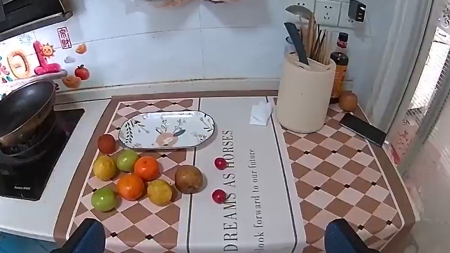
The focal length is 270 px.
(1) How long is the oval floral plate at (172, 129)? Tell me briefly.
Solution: My estimate is 283 millimetres.
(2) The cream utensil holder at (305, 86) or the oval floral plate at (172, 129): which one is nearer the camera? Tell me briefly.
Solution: the cream utensil holder
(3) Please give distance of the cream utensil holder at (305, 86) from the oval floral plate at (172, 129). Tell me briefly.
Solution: Roughly 393 millimetres in a straight line.
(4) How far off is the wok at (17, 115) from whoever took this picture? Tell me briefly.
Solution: 756 millimetres.
